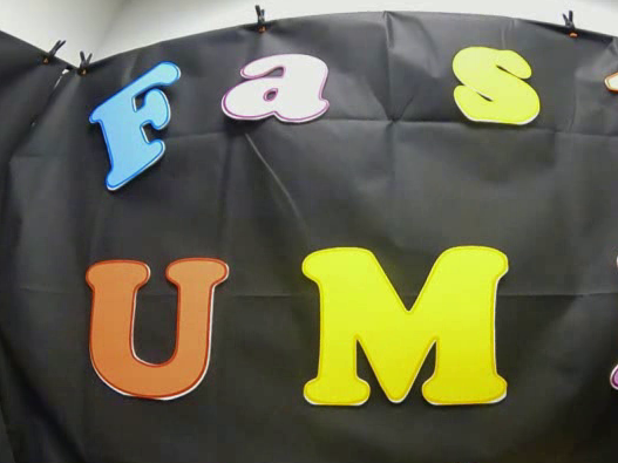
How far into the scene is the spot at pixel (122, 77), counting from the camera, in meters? Maybe 0.697 meters.
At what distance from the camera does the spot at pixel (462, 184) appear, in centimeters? 59.1 centimeters from the camera.
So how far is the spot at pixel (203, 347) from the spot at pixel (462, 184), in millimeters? ~518 millimeters
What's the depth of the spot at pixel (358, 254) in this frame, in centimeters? 56.9 centimeters or so.
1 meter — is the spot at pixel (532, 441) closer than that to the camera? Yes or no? Yes.
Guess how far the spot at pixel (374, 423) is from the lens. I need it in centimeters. About 50.5 centimeters.
